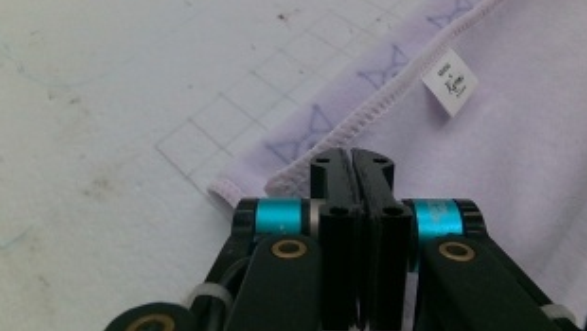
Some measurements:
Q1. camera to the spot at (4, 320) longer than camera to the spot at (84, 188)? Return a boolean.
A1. false

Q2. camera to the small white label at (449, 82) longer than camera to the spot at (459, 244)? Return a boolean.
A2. true

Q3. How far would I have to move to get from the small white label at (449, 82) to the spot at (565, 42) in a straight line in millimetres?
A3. 67 mm

